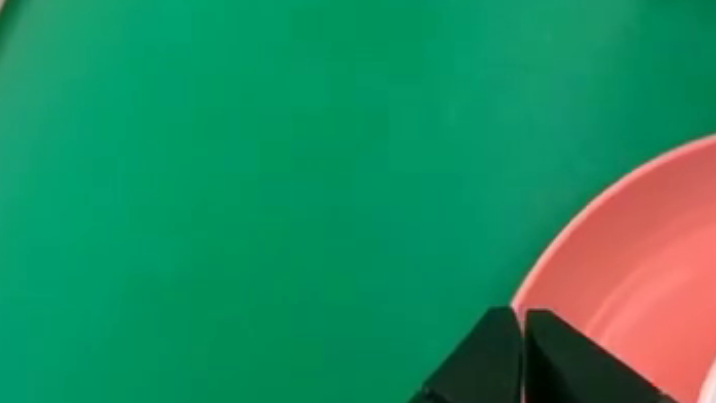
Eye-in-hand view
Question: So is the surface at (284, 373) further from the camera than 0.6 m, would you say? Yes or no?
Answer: No

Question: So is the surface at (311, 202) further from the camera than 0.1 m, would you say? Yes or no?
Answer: Yes

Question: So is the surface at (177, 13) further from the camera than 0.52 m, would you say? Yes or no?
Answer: No

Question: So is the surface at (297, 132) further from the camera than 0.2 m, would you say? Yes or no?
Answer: Yes

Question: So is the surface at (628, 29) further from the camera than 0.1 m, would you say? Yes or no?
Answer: Yes

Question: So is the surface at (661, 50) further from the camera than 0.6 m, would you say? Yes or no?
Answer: No

